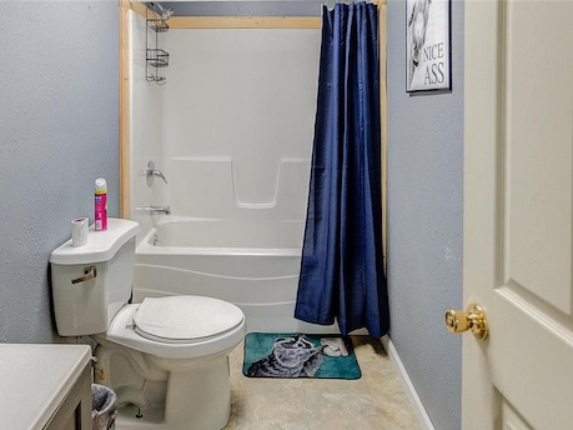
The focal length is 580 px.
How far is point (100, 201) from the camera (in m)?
2.191
